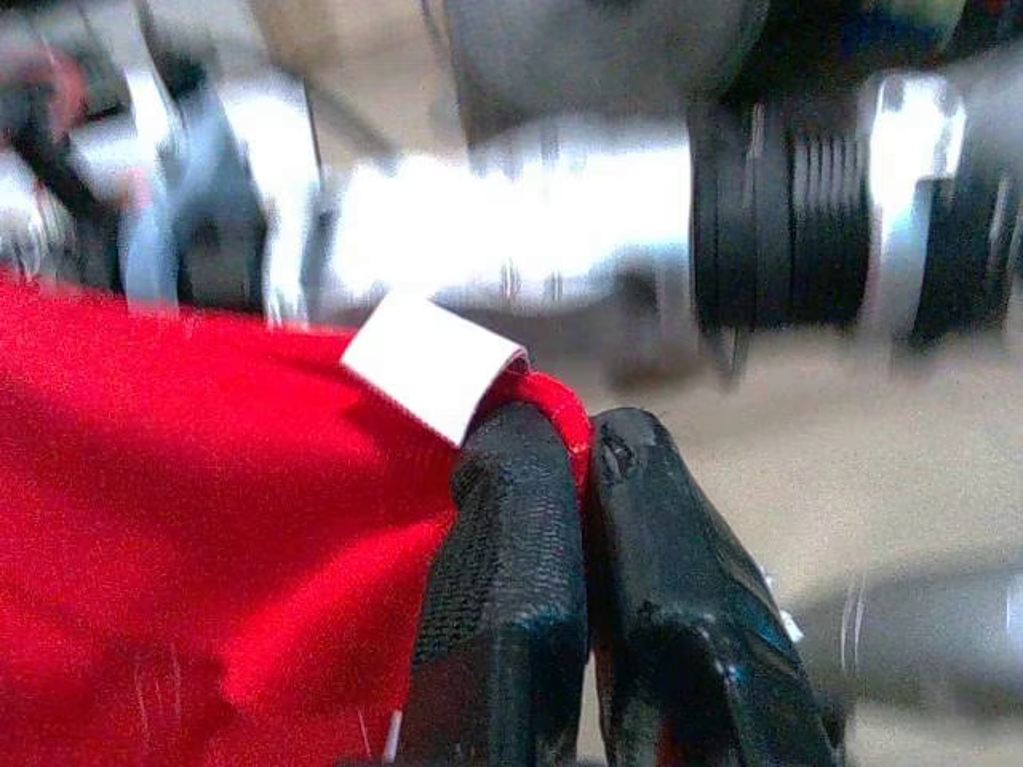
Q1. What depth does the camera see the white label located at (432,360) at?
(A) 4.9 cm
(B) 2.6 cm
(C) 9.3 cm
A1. C

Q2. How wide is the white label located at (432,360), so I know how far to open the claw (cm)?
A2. 1.5 cm

